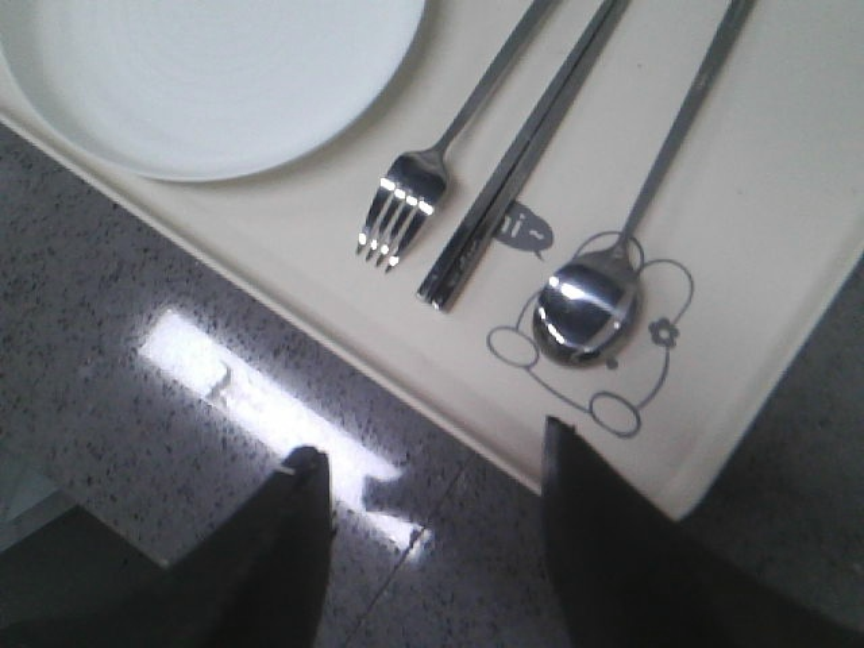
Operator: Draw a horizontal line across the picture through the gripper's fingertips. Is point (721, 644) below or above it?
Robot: In the picture, point (721, 644) is below the gripper's fingertips.
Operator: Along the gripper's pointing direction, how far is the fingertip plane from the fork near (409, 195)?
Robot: 16 cm from the fingertips.
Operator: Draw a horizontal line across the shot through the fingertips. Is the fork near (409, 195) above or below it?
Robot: The fork near (409, 195) appears above the fingertips in the shot.
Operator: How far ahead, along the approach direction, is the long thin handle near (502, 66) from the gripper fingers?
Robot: It's 20 cm.
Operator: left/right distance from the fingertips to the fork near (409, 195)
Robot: 1 cm left, more or less.
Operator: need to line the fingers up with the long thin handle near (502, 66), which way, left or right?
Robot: Right for the long thin handle near (502, 66).
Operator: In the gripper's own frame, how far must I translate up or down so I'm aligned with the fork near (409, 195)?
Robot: The gripper should go 2 cm up.
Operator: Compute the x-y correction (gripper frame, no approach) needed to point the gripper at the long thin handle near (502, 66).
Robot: You'd move 3 cm right and 7 cm up.
